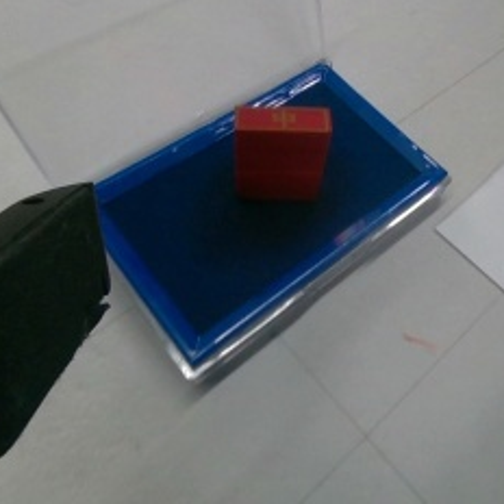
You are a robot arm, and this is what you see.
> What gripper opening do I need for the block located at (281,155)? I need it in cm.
3.2
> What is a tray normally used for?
A tray is normally used for holding or carrying things.
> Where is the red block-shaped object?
The red block-shaped object is on the dark surface inside the blue tray-like container.
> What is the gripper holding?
Nothing
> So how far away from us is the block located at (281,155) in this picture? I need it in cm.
16.7
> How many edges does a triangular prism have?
A triangular prism has nine edges.
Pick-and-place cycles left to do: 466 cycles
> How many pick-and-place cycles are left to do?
There are 466 cycles left to do.
